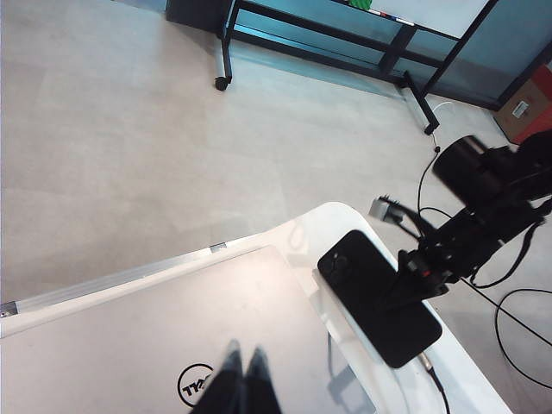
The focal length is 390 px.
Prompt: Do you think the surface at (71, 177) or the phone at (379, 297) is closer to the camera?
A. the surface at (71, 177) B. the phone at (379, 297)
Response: B.

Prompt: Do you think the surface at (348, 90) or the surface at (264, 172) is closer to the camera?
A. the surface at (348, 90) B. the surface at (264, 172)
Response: B.

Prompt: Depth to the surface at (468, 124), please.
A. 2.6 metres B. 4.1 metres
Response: A.

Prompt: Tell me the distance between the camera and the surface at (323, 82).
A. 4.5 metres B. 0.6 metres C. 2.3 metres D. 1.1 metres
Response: C.

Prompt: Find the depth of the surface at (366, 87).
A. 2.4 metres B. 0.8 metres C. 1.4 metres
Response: A.

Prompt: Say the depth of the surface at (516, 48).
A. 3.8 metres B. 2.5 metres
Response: B.

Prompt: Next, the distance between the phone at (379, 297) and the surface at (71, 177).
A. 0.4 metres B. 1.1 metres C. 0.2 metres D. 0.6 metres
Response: B.

